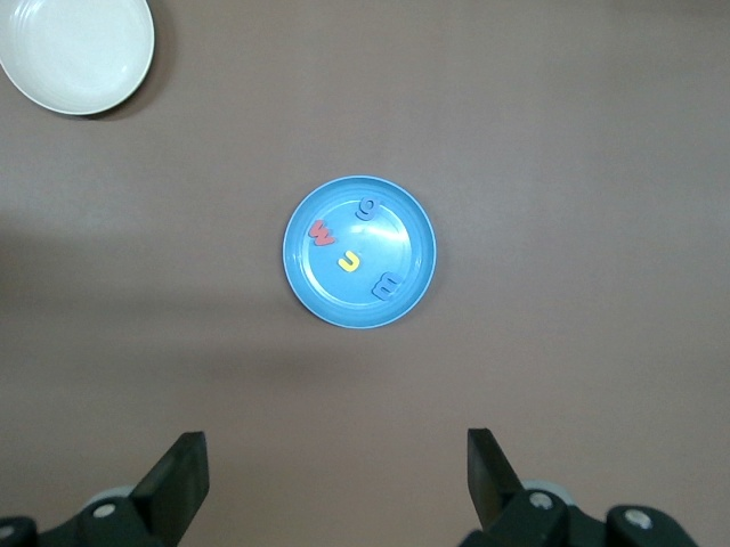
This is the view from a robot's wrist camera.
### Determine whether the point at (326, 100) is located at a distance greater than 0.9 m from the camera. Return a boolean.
false

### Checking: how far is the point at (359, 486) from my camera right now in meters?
0.607 m

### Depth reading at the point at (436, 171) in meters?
0.587 m

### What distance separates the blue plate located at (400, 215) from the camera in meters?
0.583 m

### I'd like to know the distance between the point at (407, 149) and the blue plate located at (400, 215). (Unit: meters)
0.089 m

